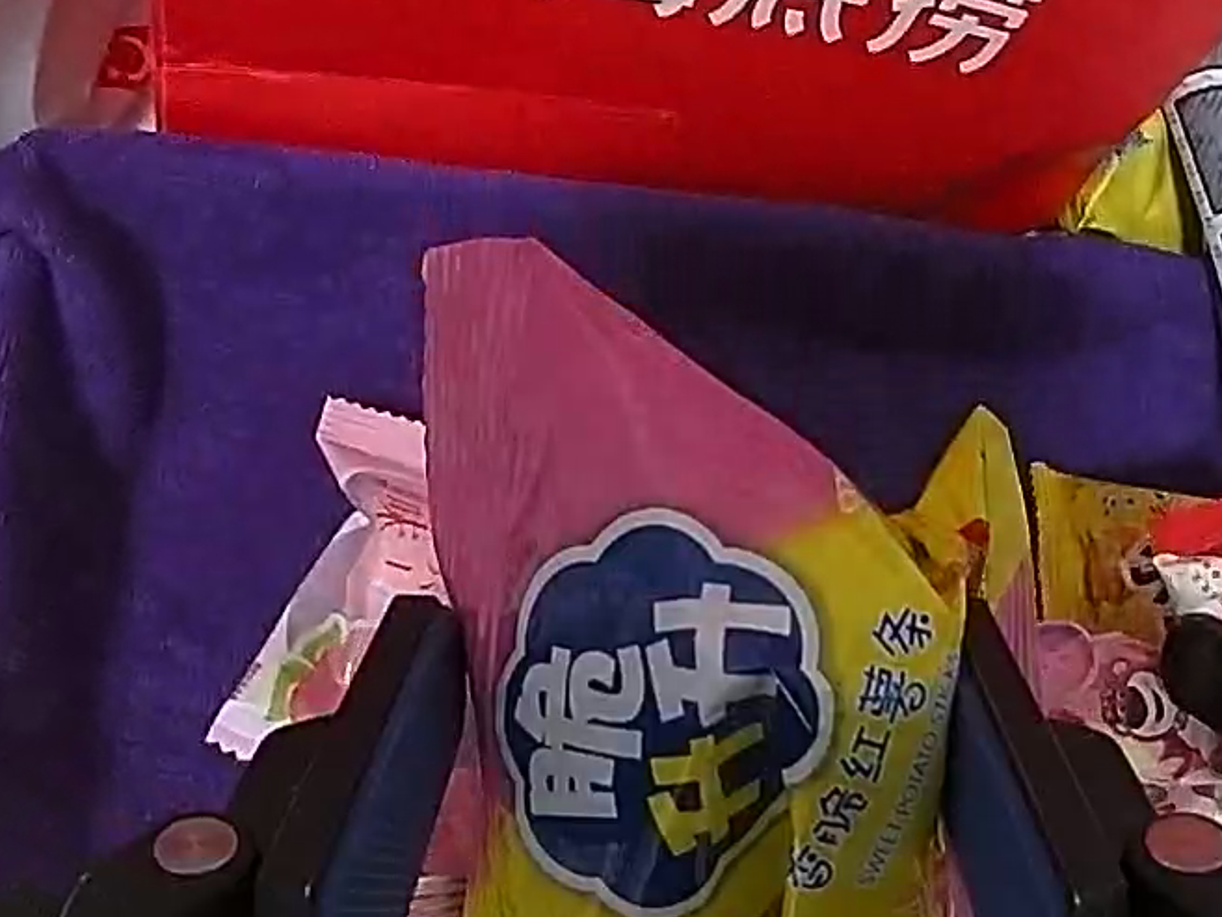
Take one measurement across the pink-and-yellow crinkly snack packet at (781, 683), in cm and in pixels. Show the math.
Real size: about 4.4 cm
Edge pixels: (475, 700), (950, 674)
Size in the image = sqrt((950 - 475)^2 + (700 - 674)^2) = 476 px
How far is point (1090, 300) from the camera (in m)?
0.273
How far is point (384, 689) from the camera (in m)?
0.096
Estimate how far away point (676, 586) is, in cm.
9.7
